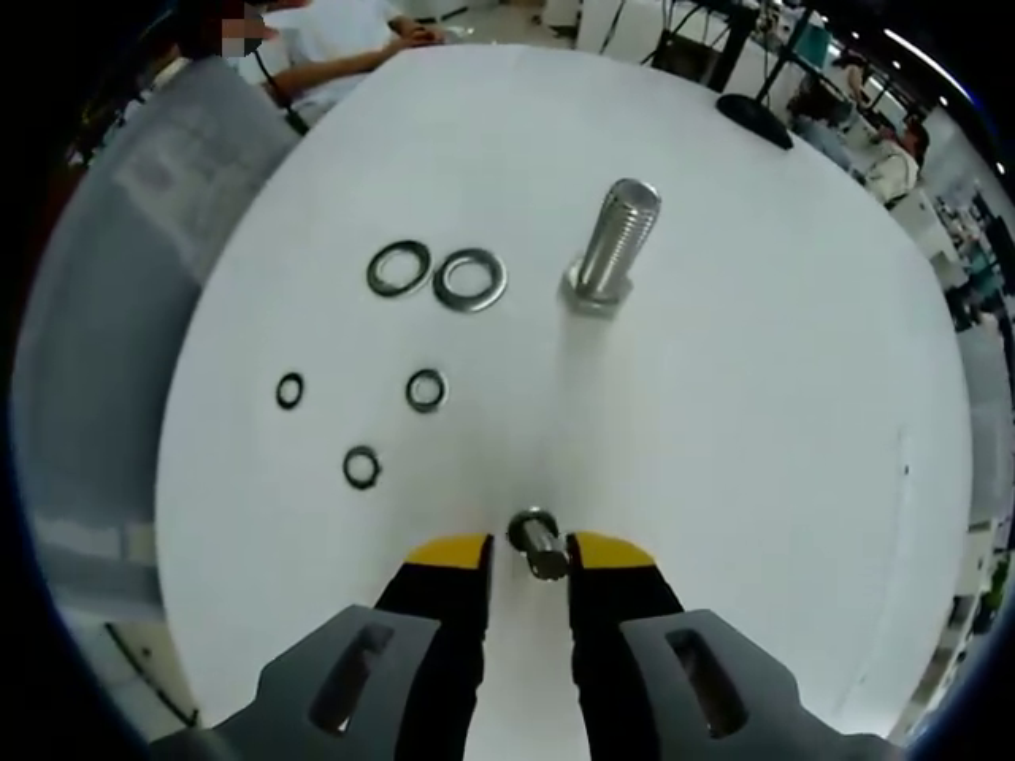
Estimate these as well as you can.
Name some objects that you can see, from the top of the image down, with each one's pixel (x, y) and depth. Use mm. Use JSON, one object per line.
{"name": "metal washer", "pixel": [422, 254], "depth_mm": 157}
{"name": "large metal bolt", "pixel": [598, 282], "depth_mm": 133}
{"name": "metal washer", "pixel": [462, 303], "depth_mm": 150}

